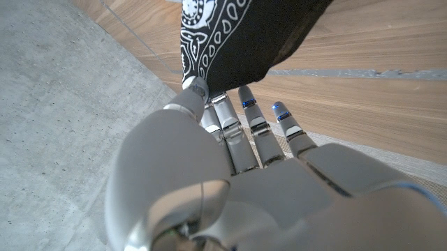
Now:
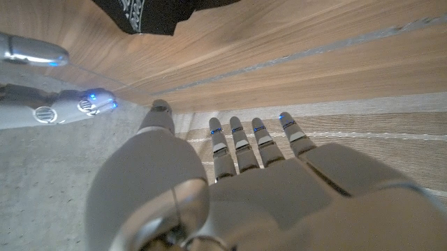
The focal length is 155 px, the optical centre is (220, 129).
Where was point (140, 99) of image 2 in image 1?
[161, 73]
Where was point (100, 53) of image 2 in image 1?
[143, 16]
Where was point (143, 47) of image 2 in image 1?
[177, 21]
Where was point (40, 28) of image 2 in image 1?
out of view
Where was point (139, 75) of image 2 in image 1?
[167, 48]
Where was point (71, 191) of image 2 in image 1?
[76, 124]
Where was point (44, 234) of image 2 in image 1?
[40, 148]
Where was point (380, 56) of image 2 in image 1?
[365, 97]
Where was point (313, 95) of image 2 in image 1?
[308, 121]
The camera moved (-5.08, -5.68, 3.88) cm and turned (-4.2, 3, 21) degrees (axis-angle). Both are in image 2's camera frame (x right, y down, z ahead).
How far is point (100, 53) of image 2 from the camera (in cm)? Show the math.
Match in image 1: (143, 16)
Lens distortion: small, but non-square pixels can throw off triangulation
Depth by eye ≈ 34.9 cm
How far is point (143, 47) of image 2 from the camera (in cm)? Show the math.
Match in image 1: (177, 21)
Lens distortion: small, but non-square pixels can throw off triangulation
Depth by eye ≈ 30.8 cm
